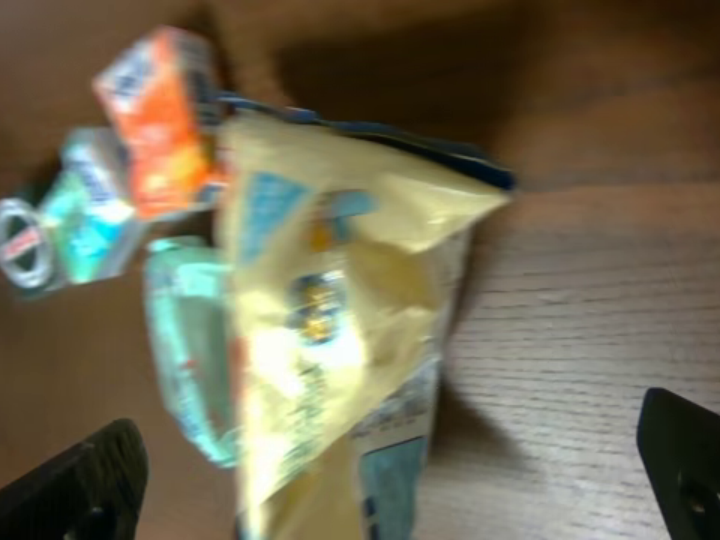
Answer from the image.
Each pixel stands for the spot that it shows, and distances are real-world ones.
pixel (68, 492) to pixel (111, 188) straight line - 192 millimeters.
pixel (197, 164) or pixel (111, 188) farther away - Pixel (111, 188).
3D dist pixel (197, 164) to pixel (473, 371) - 141 millimeters.
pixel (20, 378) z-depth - 402 millimeters.
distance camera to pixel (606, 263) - 160 millimeters.
